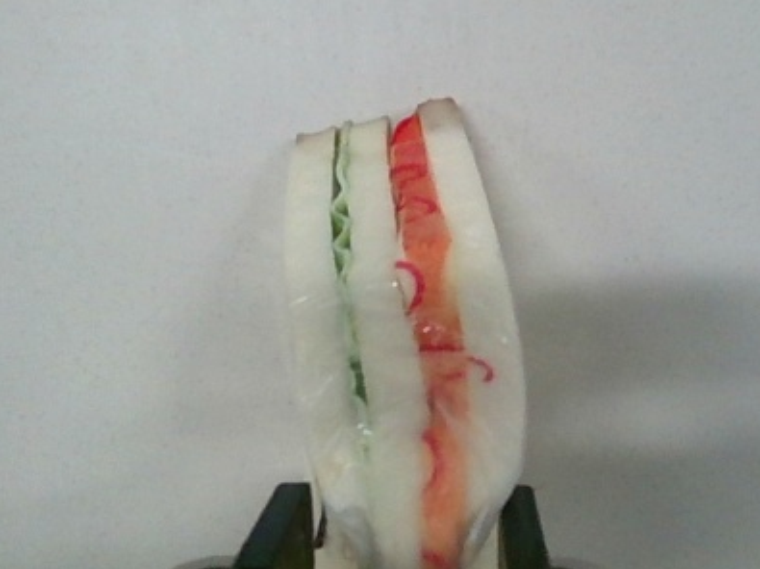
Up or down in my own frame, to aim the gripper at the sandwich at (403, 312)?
Up
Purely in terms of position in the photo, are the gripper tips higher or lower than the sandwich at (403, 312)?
Lower
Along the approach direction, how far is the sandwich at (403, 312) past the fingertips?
5 mm
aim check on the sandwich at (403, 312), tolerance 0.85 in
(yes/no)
No
